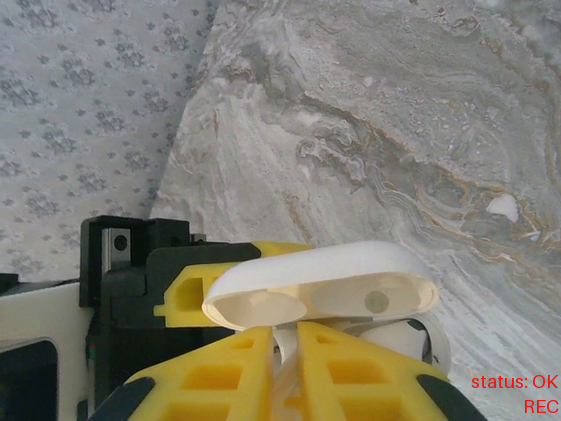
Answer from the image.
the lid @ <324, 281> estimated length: 2.2 inches.
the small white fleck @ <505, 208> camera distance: 9.9 inches.
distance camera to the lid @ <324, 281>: 3.1 inches.
